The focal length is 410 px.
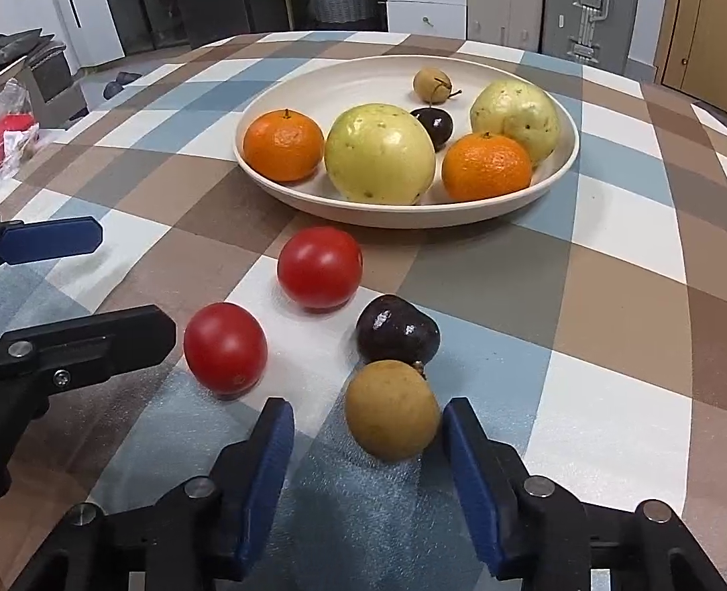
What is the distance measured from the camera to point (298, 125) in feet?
0.693

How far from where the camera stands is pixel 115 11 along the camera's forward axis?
6.865 ft

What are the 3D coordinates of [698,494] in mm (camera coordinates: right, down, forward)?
(131, 76, 106)

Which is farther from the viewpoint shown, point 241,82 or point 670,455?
point 241,82

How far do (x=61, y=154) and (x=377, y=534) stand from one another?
455 millimetres

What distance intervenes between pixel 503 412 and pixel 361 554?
0.071 m

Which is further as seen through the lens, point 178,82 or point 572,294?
point 178,82

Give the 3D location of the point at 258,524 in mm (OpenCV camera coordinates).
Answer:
(-22, 47, 74)

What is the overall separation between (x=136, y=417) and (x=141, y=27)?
3.215 m

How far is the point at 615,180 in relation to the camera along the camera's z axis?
0.228m

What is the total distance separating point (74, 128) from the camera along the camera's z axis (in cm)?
38.0

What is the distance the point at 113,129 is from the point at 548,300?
42.3cm

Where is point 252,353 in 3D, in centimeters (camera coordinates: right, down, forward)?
(-3.9, 2.0, 13.9)

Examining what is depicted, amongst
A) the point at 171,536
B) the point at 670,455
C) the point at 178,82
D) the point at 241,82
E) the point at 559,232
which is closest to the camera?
the point at 171,536

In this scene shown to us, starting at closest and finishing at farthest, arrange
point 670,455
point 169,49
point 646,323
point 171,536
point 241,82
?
1. point 171,536
2. point 670,455
3. point 646,323
4. point 241,82
5. point 169,49

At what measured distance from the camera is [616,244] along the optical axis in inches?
7.53

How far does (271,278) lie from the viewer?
192mm

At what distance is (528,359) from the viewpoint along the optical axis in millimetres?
153

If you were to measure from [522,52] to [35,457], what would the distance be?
0.561m

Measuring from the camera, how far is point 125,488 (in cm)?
12.8

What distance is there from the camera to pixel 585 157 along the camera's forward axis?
246 mm

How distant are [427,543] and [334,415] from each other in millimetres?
57
